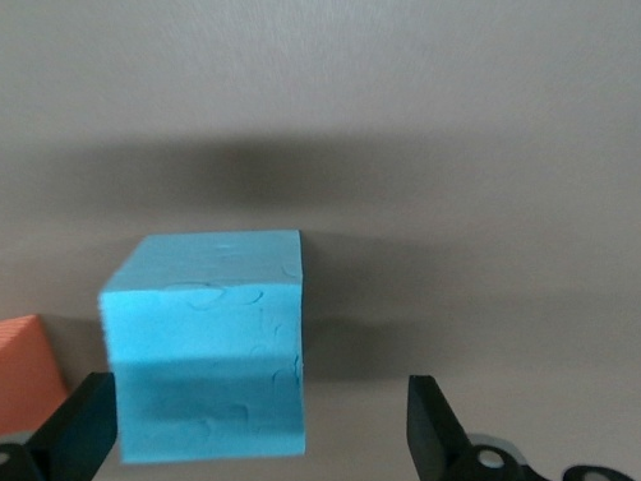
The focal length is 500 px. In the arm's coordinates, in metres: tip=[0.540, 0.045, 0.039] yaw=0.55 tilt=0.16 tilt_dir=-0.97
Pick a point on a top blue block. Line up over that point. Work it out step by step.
Top blue block: pixel (207, 258)
Going straight down, the gripper lands at: (264, 386)
Gap right in the image ≈ -0.019 m
Gap up in the image ≈ 0.038 m
Image right, in the arm's axes = (cos(yaw), sin(yaw)) = (cos(0.55), sin(0.55)) = (0.853, 0.523)
Image up, in the arm's axes = (-sin(yaw), cos(yaw)) = (-0.523, 0.853)
Move = gap right · image right + gap up · image up = -0.019 · (0.853, 0.523) + 0.038 · (-0.523, 0.853) = (-0.036, 0.022) m
Target = tip + move = (0.540, 0.045) + (-0.036, 0.022) = (0.504, 0.067) m
Length of the move = √((-0.036)² + 0.022²) = 0.042 m
Already lined up (within 0.02 m)? 0.042 ≥ 0.02, so no
